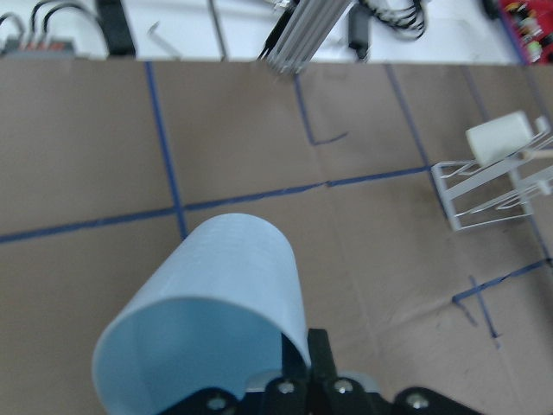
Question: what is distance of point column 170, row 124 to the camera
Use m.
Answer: 0.59 m

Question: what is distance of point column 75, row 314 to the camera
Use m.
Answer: 0.45 m

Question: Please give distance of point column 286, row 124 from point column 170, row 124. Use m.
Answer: 0.19 m

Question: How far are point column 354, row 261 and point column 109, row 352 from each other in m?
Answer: 0.51 m

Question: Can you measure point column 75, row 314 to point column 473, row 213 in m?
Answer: 0.70 m

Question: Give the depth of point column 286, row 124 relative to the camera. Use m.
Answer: 0.67 m

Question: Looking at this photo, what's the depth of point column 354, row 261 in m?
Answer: 0.63 m

